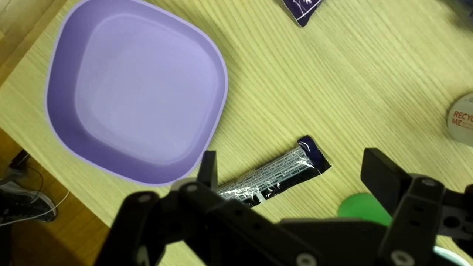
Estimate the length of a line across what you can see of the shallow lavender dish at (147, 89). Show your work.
True size ≈ 18.4 cm
Edges: (50, 58), (218, 121)
Apparent size = √((218 − 50)² + (121 − 58)²) = 179 px
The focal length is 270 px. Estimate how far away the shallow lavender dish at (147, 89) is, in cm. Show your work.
Distance = focal length × true size / apparent size = 270 × 18.4 / 179 = 27.8 cm
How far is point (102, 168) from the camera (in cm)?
30.3
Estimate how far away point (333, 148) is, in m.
0.307
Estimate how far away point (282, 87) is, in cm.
29.6
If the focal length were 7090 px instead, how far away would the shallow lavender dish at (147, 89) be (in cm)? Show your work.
Distance = focal length × true size / apparent size = 7090 × 18.4 / 179 = 728.8 cm
